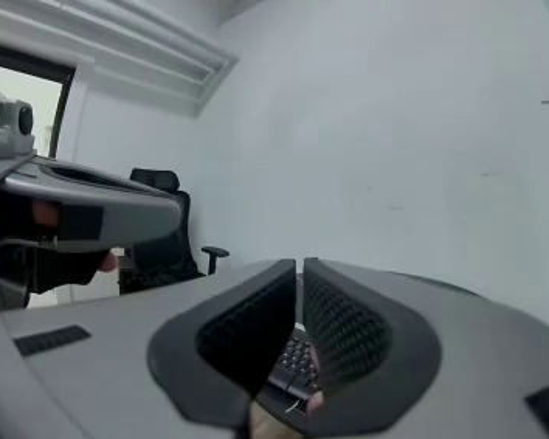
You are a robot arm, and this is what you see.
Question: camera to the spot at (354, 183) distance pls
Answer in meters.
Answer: 1.041 m

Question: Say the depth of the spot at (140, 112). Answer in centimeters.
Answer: 152.8 cm

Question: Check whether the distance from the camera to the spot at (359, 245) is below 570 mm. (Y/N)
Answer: N

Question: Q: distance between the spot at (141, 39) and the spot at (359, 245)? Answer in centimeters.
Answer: 184.2 cm

